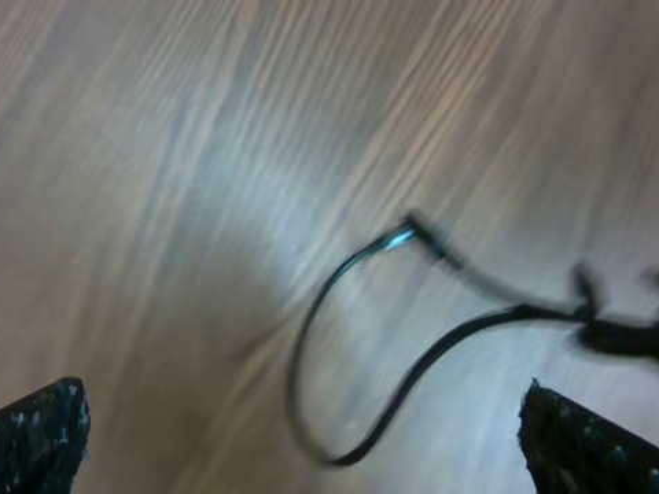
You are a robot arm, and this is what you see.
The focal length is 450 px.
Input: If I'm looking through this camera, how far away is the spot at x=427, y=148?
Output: The spot at x=427, y=148 appears at a camera distance of 31.6 cm.
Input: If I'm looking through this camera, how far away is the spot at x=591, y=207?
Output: The spot at x=591, y=207 appears at a camera distance of 33.6 cm.
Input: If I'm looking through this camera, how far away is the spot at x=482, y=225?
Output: The spot at x=482, y=225 appears at a camera distance of 32.2 cm.
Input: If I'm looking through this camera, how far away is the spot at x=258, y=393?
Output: The spot at x=258, y=393 appears at a camera distance of 29.5 cm.
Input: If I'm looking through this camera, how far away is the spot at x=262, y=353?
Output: The spot at x=262, y=353 appears at a camera distance of 29.6 cm.
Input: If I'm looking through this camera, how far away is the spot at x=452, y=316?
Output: The spot at x=452, y=316 appears at a camera distance of 31.8 cm.
